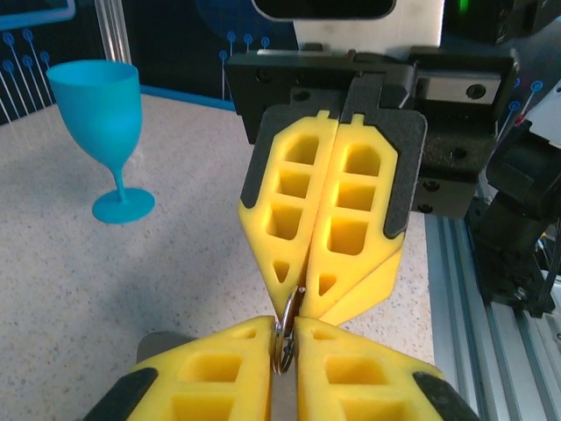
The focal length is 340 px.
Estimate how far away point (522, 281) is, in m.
0.372
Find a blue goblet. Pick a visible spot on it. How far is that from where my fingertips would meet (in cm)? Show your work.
Where the fingertips would meet: at (285, 335), depth: about 9.3 cm
Blue goblet: at (96, 92), depth: about 30.8 cm
Ahead = object depth - fingertip depth = 30.8 - 9.3 = 21.5 cm
Right of the fingertips: about -16.9 cm
Down from the fingertips: about -14.1 cm
Straight-line distance = sqrt(ahead^2 + right^2 + down^2) = sqrt(21.5^2 + (-16.9)^2 + (-14.1)^2) = 30.8 cm
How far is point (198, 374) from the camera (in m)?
0.071
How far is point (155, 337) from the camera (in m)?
0.293
